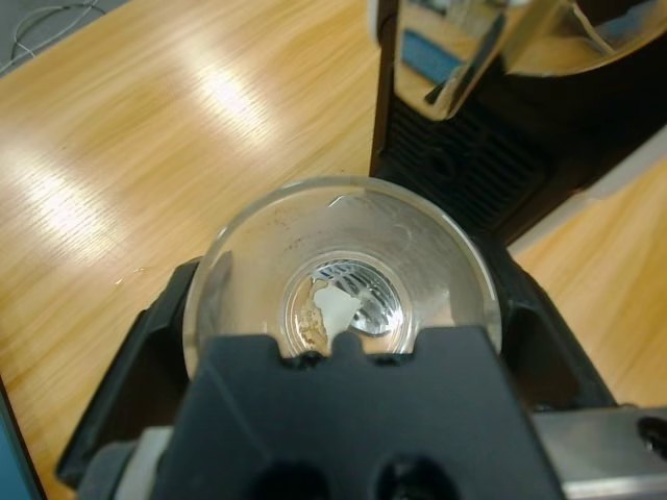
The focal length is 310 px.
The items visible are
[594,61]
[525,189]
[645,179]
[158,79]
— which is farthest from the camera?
[158,79]

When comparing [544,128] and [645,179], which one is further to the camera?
[645,179]

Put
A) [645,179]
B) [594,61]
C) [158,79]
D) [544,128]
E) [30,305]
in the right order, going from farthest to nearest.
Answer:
[158,79], [645,179], [30,305], [544,128], [594,61]

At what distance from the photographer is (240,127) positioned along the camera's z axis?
0.795 ft

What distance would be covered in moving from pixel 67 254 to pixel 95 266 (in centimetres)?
2.4

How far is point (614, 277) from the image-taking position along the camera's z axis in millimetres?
202

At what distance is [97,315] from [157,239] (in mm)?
60

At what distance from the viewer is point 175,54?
268 millimetres

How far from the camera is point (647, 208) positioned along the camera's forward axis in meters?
0.217

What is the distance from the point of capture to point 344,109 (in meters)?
0.248

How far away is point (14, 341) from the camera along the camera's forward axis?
0.626 ft

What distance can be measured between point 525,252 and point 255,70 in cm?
25.8

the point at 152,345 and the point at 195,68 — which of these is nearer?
the point at 152,345

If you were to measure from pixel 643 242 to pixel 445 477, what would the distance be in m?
0.263

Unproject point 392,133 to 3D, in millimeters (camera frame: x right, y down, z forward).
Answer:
(25, -66, 149)

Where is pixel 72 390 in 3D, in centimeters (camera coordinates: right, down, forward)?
(-16.1, 7.2, 18.2)

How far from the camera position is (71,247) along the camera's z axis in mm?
211

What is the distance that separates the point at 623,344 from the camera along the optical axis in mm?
188

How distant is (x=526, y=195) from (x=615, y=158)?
0.108 ft

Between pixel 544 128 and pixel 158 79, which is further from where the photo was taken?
pixel 158 79

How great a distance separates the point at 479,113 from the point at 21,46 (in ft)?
7.183

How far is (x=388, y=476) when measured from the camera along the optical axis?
0.133ft

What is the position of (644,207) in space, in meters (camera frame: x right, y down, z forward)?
(0.219, -0.045, 0.218)
